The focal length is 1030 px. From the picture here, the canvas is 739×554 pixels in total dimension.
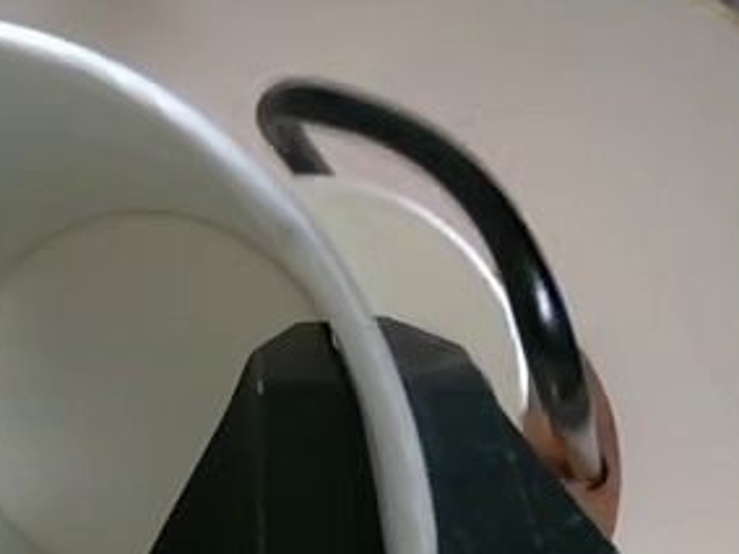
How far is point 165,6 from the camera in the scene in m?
0.311

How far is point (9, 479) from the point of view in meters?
0.129

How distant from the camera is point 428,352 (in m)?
0.073

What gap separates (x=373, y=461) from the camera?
2.57 inches

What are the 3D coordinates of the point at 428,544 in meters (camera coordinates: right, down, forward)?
(0.003, 0.016, 0.061)

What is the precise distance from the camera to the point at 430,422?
6.7cm

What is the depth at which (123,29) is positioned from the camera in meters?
0.312

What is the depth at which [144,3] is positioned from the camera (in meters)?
0.312

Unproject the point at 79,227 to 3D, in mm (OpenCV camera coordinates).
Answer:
(-35, -6, 120)

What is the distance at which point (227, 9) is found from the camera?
0.307 meters

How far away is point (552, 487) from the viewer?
70mm

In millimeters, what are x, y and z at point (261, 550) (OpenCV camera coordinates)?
(-6, 16, 60)
